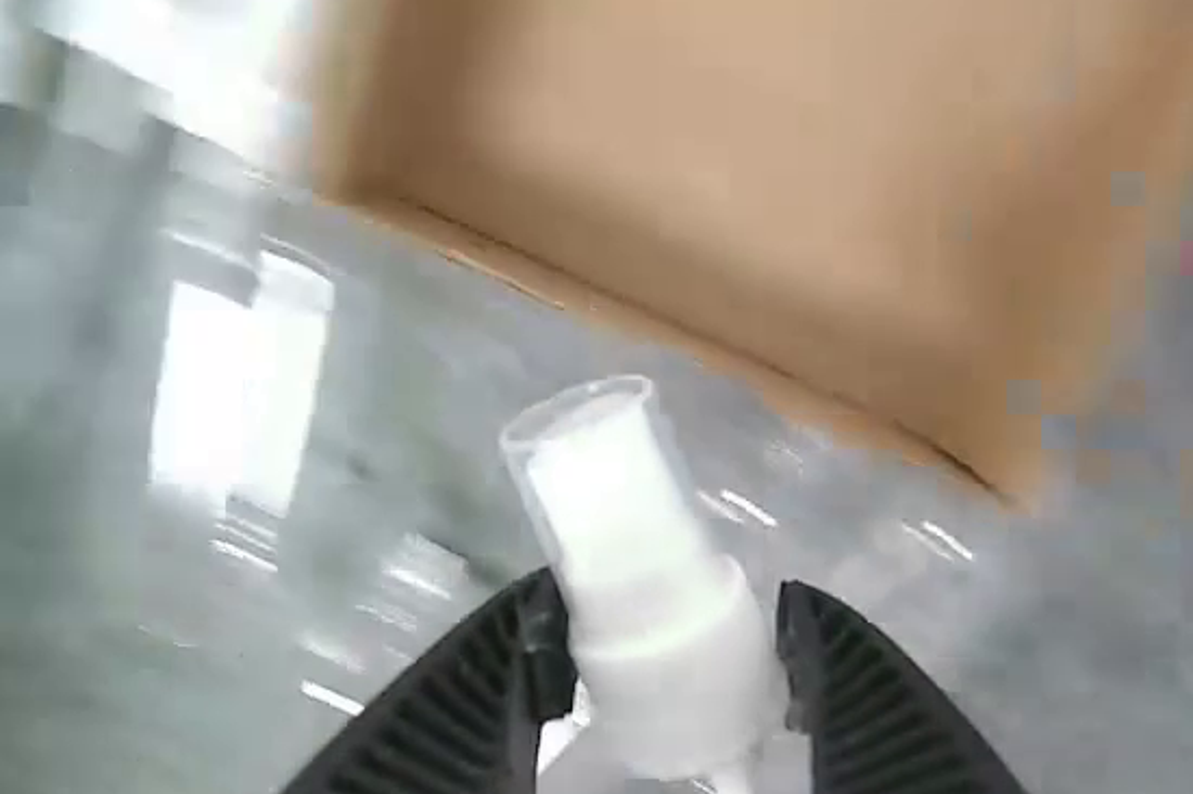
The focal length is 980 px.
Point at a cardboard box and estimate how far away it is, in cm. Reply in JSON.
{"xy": [868, 146], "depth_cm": 23.5}
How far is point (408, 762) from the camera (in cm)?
9.3
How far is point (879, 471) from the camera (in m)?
0.249
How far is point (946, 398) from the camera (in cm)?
25.0
